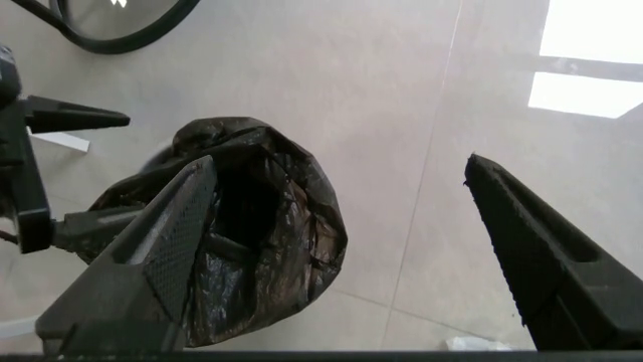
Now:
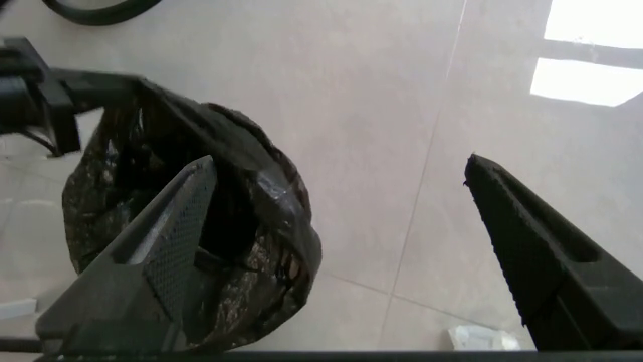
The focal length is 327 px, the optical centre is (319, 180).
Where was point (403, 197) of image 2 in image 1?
[400, 213]
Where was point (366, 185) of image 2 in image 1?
[364, 202]
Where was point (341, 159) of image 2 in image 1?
[340, 177]
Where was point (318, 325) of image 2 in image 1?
[321, 338]
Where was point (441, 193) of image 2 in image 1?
[437, 209]
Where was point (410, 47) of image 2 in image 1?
[404, 70]
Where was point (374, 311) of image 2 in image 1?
[374, 324]
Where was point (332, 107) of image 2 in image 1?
[331, 127]
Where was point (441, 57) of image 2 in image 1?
[434, 79]
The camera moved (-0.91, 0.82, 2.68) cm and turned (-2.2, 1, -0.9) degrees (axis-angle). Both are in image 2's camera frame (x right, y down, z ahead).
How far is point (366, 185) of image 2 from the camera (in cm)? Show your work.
Same point in image 1: (364, 202)
Lens distortion: small
Without the rotation = (364, 202) rotated by (2.2, -1, 0.9) degrees = (358, 190)
Shift in x = 358 - 366 = -8 px, too small to triangulate
Estimated depth ≈ 53.5 cm
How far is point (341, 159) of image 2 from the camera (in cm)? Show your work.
Same point in image 1: (340, 177)
Lens distortion: small
Without the rotation = (340, 177) rotated by (2.2, -1, 0.9) degrees = (334, 165)
Shift in x = 334 - 341 = -7 px, too small to triangulate
Estimated depth ≈ 54.6 cm
